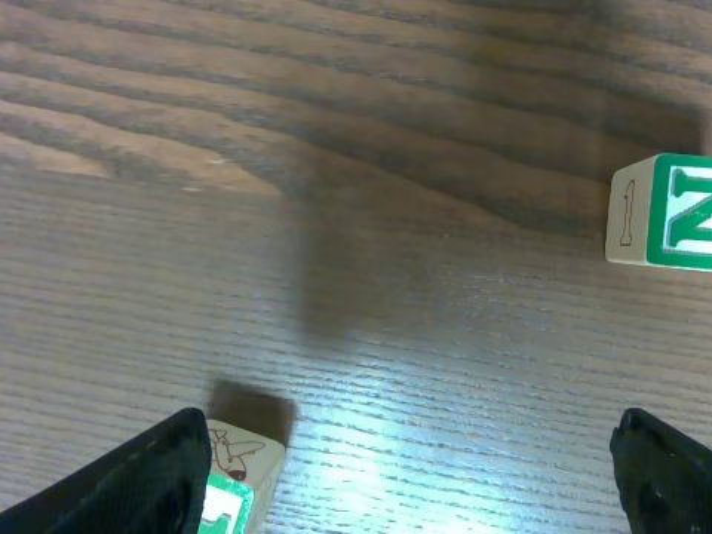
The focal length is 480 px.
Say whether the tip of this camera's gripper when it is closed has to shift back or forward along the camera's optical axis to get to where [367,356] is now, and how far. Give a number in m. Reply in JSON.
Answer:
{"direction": "forward", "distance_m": 0.067}

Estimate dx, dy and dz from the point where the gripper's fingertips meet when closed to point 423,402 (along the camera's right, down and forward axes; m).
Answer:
(0.013, 0.011, 0.064)

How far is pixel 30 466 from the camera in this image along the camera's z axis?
181mm

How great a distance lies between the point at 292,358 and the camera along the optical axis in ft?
0.542

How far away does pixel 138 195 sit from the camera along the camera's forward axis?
171mm

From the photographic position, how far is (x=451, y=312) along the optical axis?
0.156 m

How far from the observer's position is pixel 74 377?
0.582 ft

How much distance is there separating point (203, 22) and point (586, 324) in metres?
0.161

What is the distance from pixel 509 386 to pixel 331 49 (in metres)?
0.125

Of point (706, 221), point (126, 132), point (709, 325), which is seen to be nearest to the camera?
point (706, 221)

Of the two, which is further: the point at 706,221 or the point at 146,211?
the point at 146,211

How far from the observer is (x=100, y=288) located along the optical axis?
0.175m

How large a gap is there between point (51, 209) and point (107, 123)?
36mm

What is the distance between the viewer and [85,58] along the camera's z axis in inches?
6.77

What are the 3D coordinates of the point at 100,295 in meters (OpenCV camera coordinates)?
(-0.087, 0.010, 0.175)

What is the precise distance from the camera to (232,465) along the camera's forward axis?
145mm

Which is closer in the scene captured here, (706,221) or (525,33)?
(706,221)

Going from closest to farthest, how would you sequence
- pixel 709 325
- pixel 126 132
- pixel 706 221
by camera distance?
pixel 706 221, pixel 709 325, pixel 126 132

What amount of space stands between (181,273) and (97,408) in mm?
57

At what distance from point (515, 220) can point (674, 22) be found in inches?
3.14

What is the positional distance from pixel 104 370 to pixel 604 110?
0.619 feet

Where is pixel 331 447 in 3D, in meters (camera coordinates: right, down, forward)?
(-0.008, 0.061, 0.165)

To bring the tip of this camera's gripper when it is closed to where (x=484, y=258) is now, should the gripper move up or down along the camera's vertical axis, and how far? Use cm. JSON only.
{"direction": "up", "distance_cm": 3.7}

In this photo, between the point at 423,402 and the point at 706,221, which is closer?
the point at 706,221

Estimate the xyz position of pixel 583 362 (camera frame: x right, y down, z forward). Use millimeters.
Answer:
(75, 31, 150)

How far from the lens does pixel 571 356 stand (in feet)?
0.495

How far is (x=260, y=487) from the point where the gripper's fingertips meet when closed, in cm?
6.6
